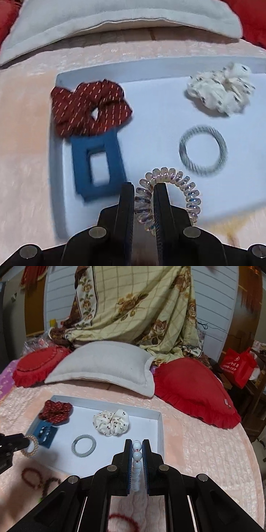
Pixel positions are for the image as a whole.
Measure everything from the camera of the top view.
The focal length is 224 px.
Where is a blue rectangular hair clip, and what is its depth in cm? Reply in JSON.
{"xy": [100, 167], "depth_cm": 23.0}
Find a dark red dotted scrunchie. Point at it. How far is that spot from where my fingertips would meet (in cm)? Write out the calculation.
Where the fingertips would meet: at (141, 196), depth ≈ 13.1 cm
Dark red dotted scrunchie: at (90, 110), depth ≈ 24.9 cm
Forward = object depth - fingertip depth = 24.9 - 13.1 = 11.8 cm
Right of the fingertips ≈ -5.8 cm
Down from the fingertips ≈ -6.6 cm
Total distance = sqrt(forward^2 + right^2 + down^2) = sqrt(11.8^2 + (-5.8)^2 + (-6.6)^2) = 14.7 cm
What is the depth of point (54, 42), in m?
0.348
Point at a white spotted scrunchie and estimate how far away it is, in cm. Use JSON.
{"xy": [221, 91], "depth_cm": 24.7}
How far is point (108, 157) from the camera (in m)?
0.208
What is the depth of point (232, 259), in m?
0.067
